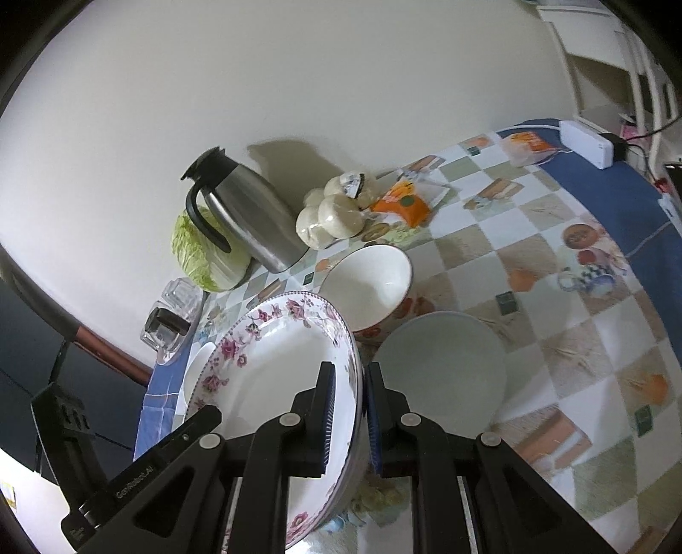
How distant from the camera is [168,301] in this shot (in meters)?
0.643

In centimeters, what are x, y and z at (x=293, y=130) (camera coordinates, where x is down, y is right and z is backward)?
(-33.2, -10.1, -42.6)

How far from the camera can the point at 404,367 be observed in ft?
0.721

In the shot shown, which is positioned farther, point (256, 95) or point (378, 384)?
point (256, 95)

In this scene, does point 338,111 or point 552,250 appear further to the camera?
point 338,111

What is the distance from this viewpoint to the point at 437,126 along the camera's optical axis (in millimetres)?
411

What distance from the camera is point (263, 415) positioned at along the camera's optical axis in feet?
0.590

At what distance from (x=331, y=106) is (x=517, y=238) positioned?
0.393 m

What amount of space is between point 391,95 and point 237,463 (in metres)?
0.540

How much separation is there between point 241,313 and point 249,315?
0.334 metres

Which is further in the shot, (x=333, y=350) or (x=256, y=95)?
(x=256, y=95)

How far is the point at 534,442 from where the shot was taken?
0.489 feet

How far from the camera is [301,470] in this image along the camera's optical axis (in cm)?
6.5

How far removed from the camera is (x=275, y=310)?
0.643 feet

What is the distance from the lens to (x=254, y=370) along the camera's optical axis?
0.204m

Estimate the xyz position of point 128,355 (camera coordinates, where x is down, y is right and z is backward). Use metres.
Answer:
(0.344, -1.354, -1.187)

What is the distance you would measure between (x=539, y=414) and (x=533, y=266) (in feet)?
0.517

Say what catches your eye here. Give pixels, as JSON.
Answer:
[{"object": "pale grey plate", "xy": [443, 370]}]
